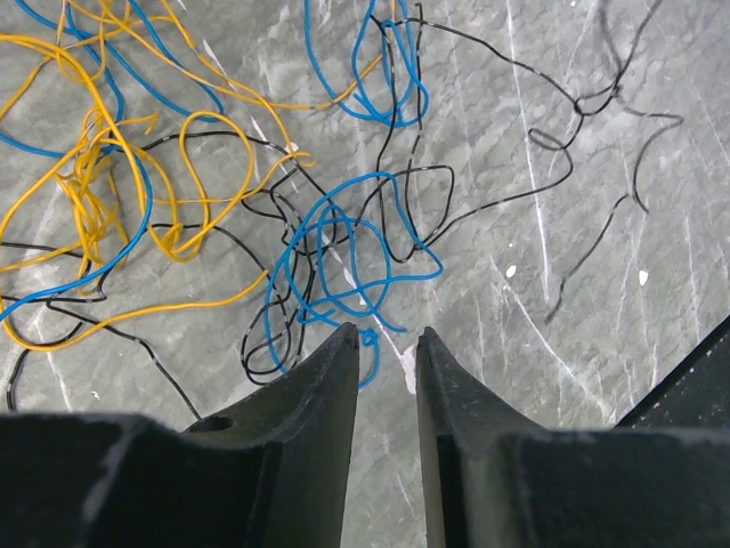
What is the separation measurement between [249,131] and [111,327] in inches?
4.28

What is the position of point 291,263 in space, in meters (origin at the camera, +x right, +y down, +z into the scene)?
(-0.036, -0.005, 0.249)

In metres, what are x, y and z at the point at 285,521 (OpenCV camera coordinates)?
(-0.010, 0.032, 0.065)

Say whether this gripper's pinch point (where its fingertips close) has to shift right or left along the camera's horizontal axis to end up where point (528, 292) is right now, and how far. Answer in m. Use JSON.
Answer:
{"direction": "right", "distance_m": 0.092}

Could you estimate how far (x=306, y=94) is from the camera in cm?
24.9

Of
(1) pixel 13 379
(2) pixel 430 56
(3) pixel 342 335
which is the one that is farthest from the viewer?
(2) pixel 430 56

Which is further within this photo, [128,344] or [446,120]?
[446,120]

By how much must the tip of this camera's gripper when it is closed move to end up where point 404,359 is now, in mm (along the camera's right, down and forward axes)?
(15, 28, 120)

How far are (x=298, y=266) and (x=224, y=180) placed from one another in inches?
2.10

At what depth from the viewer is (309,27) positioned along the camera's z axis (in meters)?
0.25

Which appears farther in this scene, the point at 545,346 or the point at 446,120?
the point at 545,346

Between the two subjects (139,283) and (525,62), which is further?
(525,62)

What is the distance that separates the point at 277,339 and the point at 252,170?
3.24 inches

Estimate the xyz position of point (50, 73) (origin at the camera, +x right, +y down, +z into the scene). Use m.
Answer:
(-0.131, -0.084, 0.218)

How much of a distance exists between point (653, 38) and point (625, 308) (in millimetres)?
184

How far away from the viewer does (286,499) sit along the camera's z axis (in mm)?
65

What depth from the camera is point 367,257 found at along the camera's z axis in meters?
0.26

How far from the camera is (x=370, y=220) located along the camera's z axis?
261 mm

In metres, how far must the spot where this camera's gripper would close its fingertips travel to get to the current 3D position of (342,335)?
0.02

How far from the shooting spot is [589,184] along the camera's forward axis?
0.994ft

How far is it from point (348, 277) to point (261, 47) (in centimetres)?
12.0

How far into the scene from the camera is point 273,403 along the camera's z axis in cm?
8.8

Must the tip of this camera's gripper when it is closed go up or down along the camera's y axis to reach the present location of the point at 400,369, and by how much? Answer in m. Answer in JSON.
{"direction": "down", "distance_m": 0.034}

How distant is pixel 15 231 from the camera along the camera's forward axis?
21.6 centimetres

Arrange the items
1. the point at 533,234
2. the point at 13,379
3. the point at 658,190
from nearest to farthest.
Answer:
the point at 13,379 → the point at 533,234 → the point at 658,190

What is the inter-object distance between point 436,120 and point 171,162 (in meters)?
0.14

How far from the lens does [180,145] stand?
232 mm
